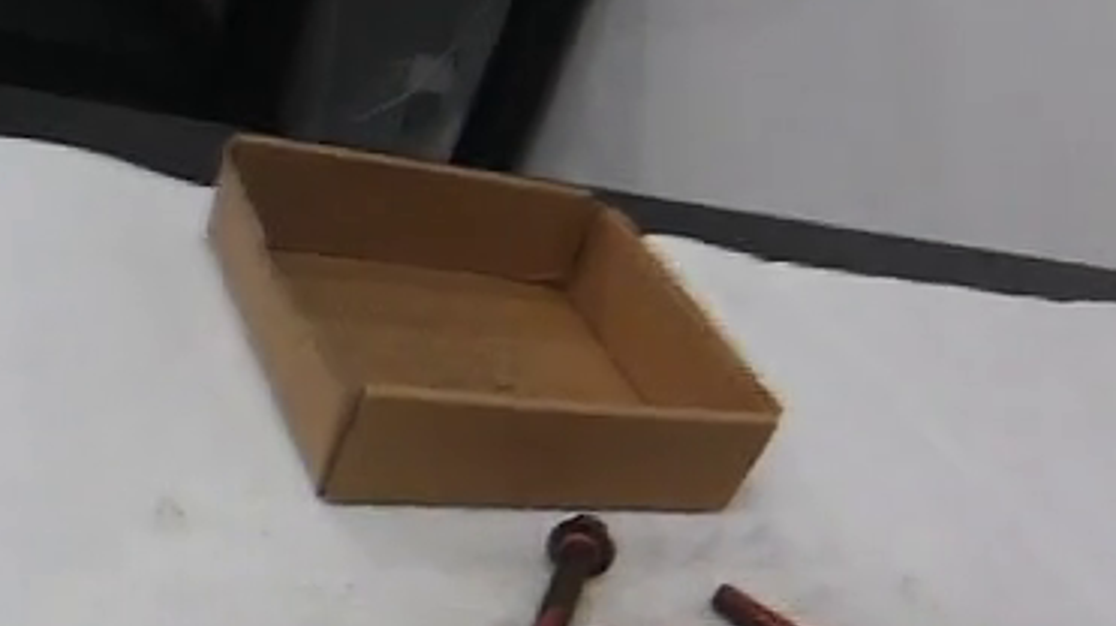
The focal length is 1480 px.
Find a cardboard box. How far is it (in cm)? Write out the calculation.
Pixel: (476, 338)
Edges: (240, 310), (764, 389)
Span in pixels = √((764 - 240)² + (389 - 310)²) = 530 px
Real span ≈ 17.5 cm
Depth = focal length × real span / span in pixels = 1480 × 17.5 / 530 = 48.9 cm
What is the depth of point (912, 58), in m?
1.141
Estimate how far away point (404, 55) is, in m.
1.754
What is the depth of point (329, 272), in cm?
53.4
